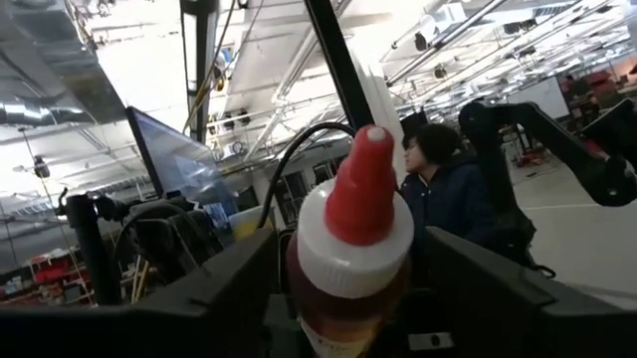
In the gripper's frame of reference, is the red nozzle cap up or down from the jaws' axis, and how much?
3.0 centimetres up.

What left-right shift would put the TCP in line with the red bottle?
0.4 centimetres to the left.

